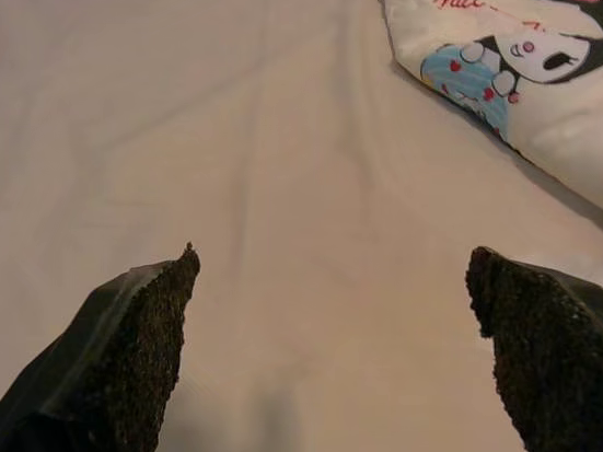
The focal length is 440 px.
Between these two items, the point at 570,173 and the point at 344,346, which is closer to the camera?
the point at 344,346

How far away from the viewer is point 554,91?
423 millimetres

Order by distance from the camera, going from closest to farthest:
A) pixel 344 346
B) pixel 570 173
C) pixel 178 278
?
pixel 178 278
pixel 344 346
pixel 570 173

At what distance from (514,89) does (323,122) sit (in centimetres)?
19.9

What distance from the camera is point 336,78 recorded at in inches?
21.79

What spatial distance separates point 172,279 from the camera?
3.71 inches

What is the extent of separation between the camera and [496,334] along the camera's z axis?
0.10 m

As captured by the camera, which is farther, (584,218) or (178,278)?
(584,218)

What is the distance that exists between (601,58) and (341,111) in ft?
0.83

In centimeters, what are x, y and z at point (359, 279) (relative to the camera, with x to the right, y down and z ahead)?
(5.2, 4.8, 40.0)

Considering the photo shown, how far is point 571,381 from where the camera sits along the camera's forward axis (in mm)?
70

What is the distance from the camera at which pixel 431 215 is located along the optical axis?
0.44 metres

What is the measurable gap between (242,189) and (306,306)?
14.3 cm

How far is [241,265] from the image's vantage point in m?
0.40

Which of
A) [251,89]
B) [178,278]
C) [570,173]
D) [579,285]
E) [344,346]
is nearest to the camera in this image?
[579,285]

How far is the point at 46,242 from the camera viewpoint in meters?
0.41

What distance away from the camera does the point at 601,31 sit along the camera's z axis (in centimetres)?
56.1

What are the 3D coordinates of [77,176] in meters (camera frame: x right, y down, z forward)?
(-0.233, -0.051, 0.452)

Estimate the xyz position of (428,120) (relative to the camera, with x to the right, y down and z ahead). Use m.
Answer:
(0.145, -0.120, 0.511)

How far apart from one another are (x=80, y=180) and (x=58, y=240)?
7.2cm

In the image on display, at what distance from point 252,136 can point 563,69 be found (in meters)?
0.31

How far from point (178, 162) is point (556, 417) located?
17.44 inches

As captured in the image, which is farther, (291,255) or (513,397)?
(291,255)
